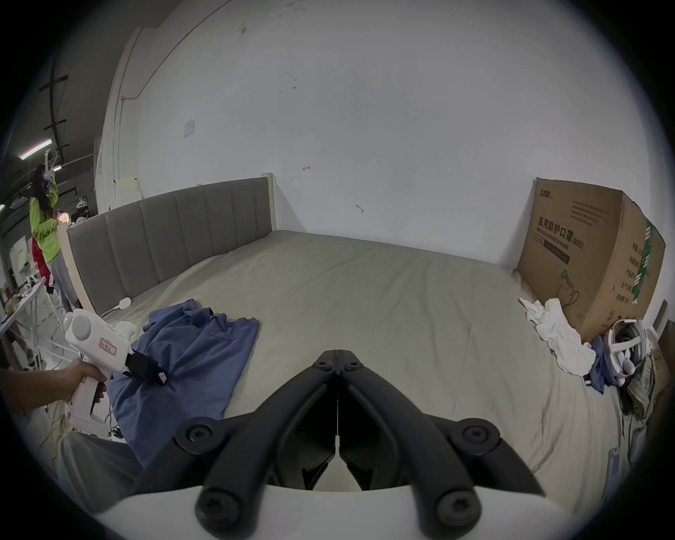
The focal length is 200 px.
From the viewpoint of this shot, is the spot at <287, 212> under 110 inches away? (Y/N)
Y
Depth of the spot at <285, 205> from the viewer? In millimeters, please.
Somewhere near 1225 millimeters.
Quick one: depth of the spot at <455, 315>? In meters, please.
Roughly 0.490 meters.
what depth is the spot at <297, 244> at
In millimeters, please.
Close to 1006 millimeters.
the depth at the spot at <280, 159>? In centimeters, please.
Roughly 109.9 centimeters.
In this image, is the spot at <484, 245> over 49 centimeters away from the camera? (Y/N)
Y
